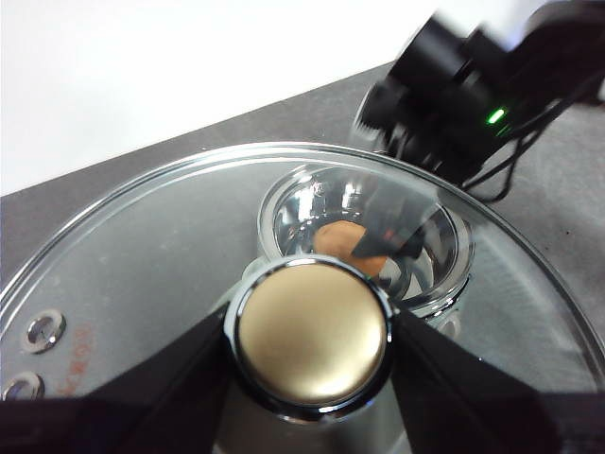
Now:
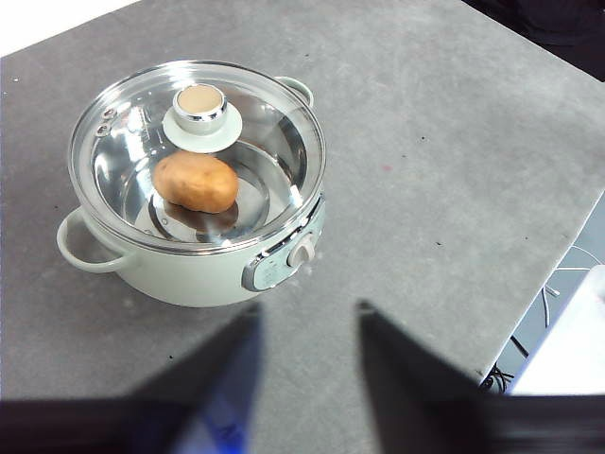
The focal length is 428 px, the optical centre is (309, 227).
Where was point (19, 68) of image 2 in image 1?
[207, 138]
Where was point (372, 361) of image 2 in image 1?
on the gripper
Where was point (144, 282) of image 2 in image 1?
hidden
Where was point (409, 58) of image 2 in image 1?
[552, 155]
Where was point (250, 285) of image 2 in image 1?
hidden
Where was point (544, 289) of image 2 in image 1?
out of view
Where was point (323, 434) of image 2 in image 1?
out of view
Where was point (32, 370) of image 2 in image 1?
hidden
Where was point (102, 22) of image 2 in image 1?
[274, 107]
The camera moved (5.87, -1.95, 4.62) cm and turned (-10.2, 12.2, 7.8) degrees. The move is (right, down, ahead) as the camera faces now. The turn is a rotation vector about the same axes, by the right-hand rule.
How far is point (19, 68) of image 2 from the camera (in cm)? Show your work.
Match in image 1: (207, 138)
Lens distortion: small
Without the rotation = (207, 138) rotated by (10.2, -12.2, -7.8) degrees = (76, 67)
Parallax in x = 76 − 19 = 57 px
Pixels from centre = 76 − 309 = -233 px
Depth = (focal length × move right − pixels from centre × move ahead) / parallax = (428 × 5.87 − (-233) × 4.62) / 57 = (2512.36 − (-1076.46)) / 57 = 3588.82 / 57 = 63.0 cm
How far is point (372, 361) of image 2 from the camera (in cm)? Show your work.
Match in image 1: it moves with the camera, so can't triangulate
Depth ≈ 10.9 cm
